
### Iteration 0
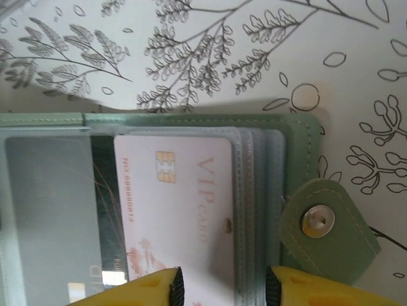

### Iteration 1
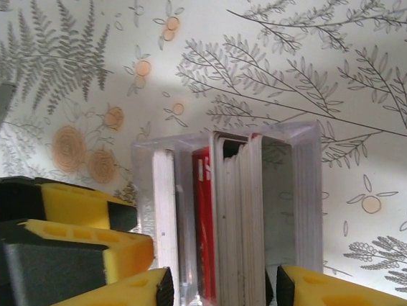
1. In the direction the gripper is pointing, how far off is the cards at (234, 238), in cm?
0.6
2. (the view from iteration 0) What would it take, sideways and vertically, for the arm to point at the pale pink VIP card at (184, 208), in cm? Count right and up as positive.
-1.4, +1.8
